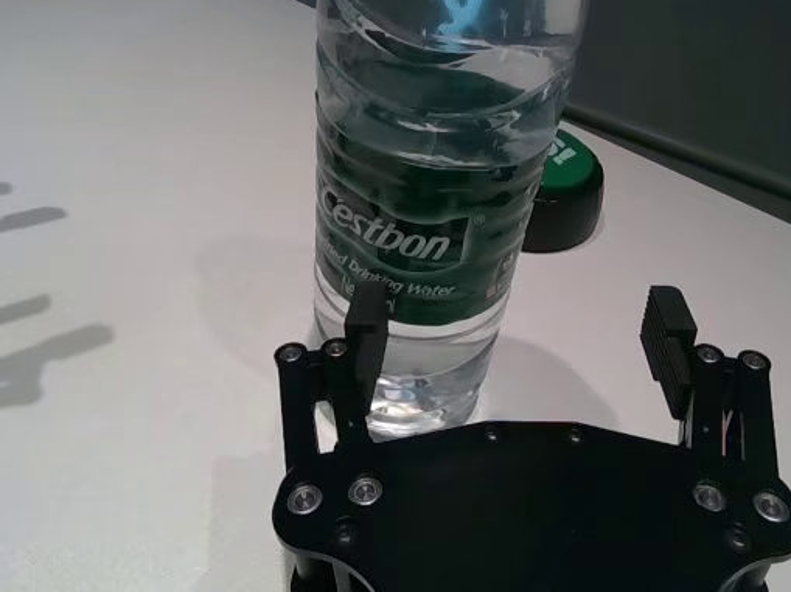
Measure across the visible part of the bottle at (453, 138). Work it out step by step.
True size ≈ 5.5 cm
Opposite edges: (318, 129), (552, 146)
Apparent size = √((552 - 318)² + (146 - 129)²) = 235 px
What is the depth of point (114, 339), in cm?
22.0
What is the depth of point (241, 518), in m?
0.18
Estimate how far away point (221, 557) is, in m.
0.17
